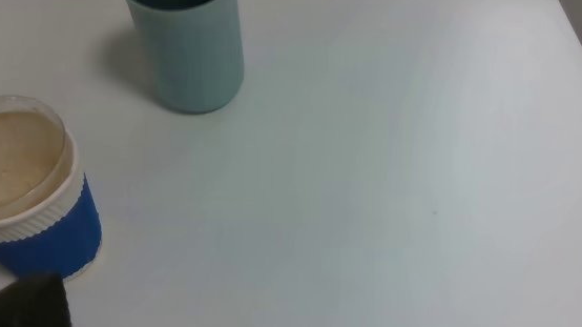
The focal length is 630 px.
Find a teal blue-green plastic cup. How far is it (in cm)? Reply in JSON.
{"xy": [186, 25], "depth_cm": 37.8}
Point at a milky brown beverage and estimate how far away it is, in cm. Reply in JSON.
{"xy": [18, 159], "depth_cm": 32.7}
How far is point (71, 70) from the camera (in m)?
0.479
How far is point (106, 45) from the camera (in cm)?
49.6
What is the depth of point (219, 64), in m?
0.419
